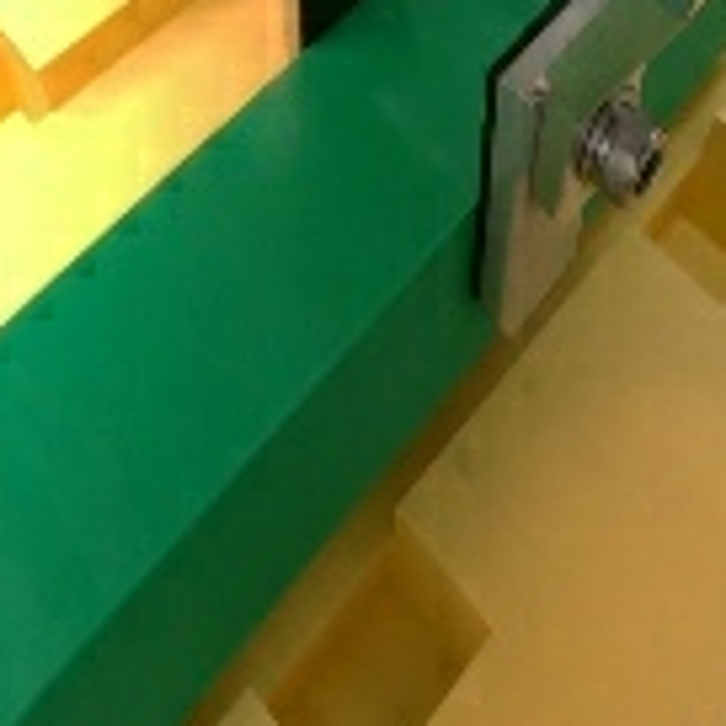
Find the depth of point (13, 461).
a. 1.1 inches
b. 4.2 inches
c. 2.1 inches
b. 4.2 inches

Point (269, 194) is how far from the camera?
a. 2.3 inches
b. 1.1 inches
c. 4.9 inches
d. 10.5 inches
c. 4.9 inches

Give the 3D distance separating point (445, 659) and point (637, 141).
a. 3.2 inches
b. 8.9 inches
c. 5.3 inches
a. 3.2 inches

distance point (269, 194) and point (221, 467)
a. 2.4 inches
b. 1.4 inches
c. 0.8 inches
b. 1.4 inches

